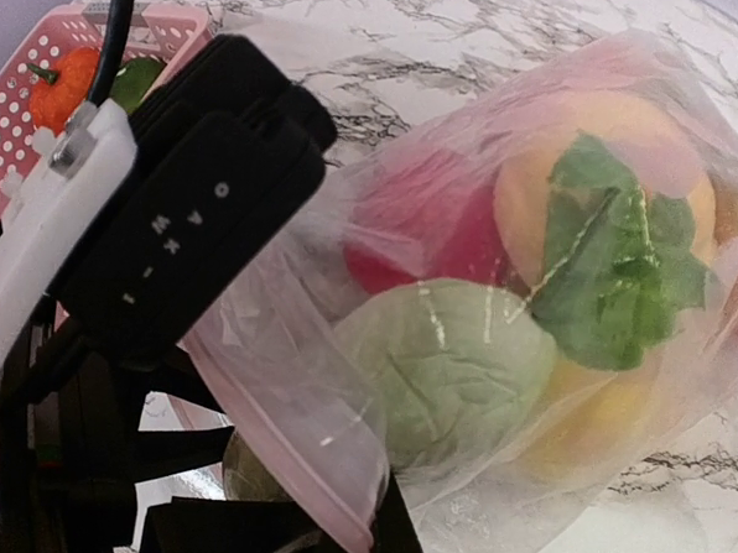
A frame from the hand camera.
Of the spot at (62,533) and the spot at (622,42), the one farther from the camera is the spot at (622,42).
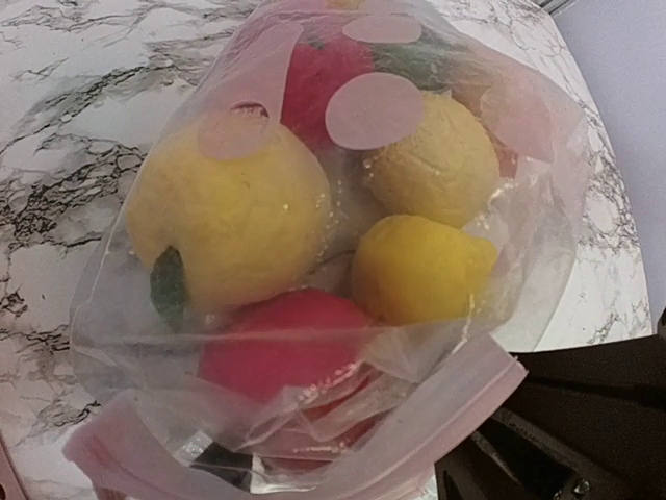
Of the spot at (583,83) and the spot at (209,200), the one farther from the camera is the spot at (583,83).
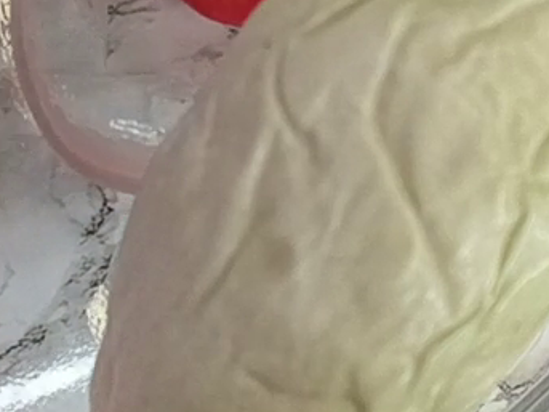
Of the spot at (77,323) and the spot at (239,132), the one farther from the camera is the spot at (77,323).
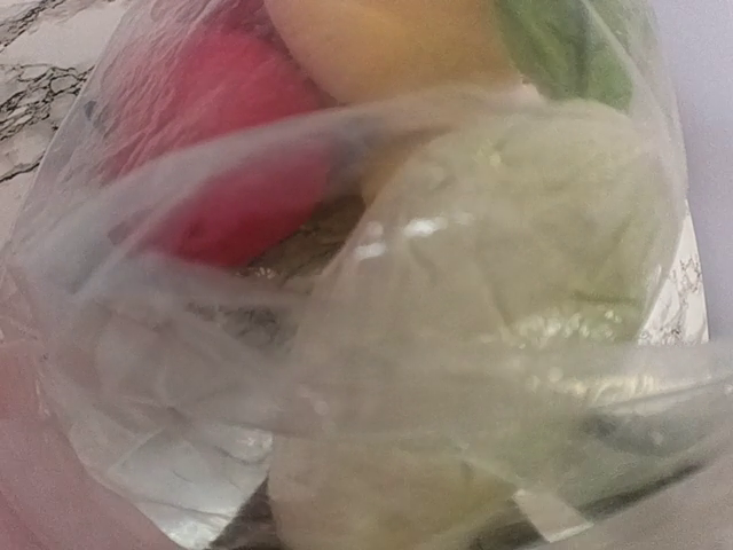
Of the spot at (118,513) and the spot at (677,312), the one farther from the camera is the spot at (677,312).
